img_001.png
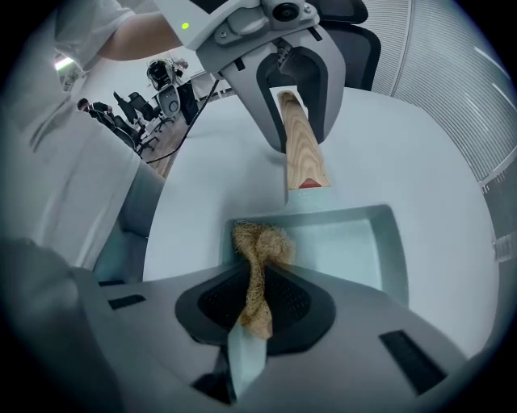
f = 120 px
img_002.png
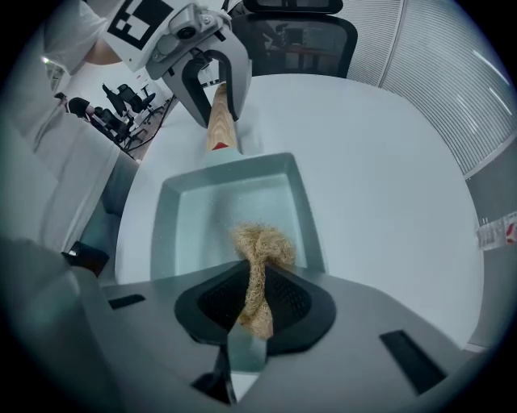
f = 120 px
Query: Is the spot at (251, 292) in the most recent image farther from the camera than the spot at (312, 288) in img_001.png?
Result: yes
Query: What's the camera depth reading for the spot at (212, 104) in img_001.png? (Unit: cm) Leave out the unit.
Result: 28.3
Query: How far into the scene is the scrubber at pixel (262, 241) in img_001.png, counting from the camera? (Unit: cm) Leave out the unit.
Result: 10.9
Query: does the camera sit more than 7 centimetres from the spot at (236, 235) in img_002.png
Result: yes
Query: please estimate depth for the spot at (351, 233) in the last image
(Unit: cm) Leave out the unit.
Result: 10.5
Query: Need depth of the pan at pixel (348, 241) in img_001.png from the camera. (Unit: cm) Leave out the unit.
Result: 10.3
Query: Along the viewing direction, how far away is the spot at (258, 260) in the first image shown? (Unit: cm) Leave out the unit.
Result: 10.5
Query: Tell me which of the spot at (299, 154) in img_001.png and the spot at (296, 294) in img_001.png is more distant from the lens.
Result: spot at (299, 154) in img_001.png
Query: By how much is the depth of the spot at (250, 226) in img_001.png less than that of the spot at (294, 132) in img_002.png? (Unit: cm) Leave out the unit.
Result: 4.3
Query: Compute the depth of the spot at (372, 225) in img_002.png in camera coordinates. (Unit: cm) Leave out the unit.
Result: 10.4
